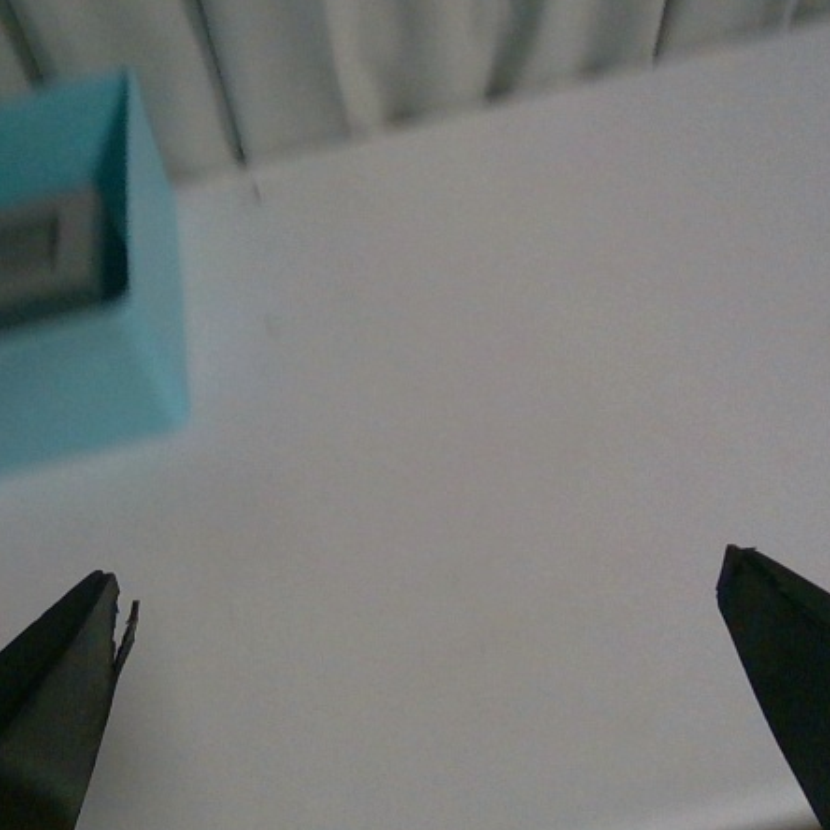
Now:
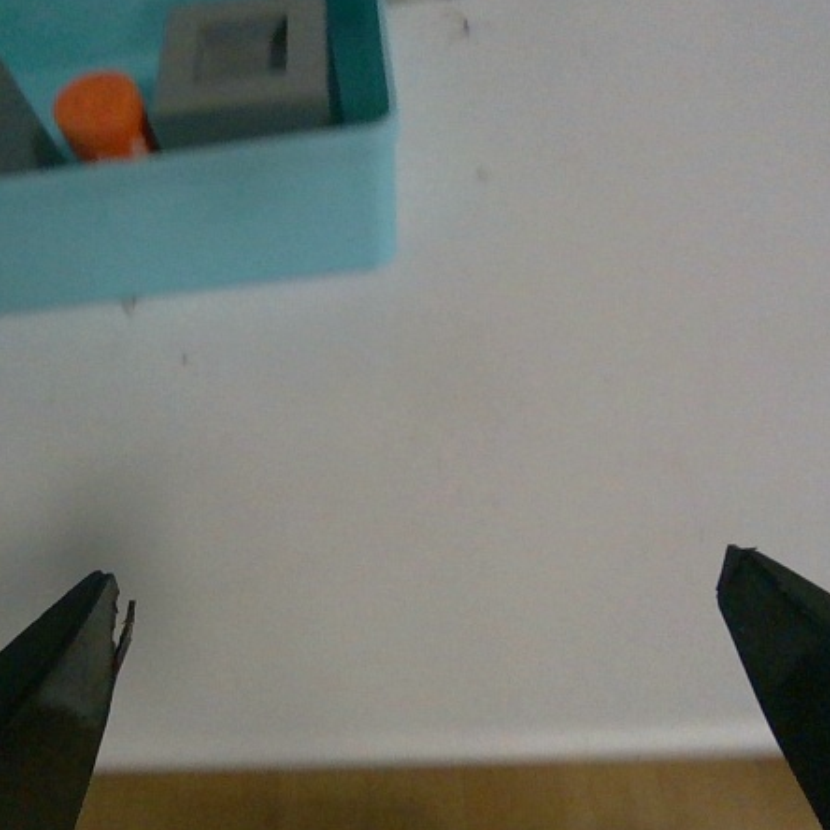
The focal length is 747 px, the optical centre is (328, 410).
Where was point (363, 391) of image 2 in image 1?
[162, 551]
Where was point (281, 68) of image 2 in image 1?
[54, 259]
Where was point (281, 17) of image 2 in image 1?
[54, 215]
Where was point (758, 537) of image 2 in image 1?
[541, 640]
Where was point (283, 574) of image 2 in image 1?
hidden
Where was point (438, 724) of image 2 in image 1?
out of view
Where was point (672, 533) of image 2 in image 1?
[460, 650]
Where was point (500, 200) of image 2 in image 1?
[288, 347]
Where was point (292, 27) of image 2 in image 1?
[63, 222]
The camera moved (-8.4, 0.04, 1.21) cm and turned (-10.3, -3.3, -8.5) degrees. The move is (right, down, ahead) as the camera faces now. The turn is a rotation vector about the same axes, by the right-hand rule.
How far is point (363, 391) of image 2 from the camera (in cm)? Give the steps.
Match in image 1: (162, 551)
Lens distortion: small
Corrected for the turn = (162, 551) rotated by (10.3, 3.3, 8.5) degrees = (200, 393)
Parallax in x = 200 − 363 = -163 px
Pixels from centre = 200 − 328 = -128 px
Depth = (focal length × move right − pixels from centre × move ahead) ÷ parallax = (747 × (-8.4) − (-128) × 1.21) ÷ (-163) = (-6274.8 − (-154.88)) ÷ (-163) = -6119.92 ÷ (-163) = 37.5 cm
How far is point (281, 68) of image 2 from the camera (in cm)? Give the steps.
Match in image 1: (54, 259)
Lens distortion: small
Corrected for the turn = (54, 259) rotated by (10.3, 3.3, 8.5) degrees = (124, 79)
Parallax in x = 124 − 281 = -157 px
Pixels from centre = 124 − 328 = -204 px
Depth = (focal length × move right − pixels from centre × move ahead) ÷ parallax = (747 × (-8.4) − (-204) × 1.21) ÷ (-157) = (-6274.8 − (-246.84)) ÷ (-157) = -6027.96 ÷ (-157) = 38.4 cm
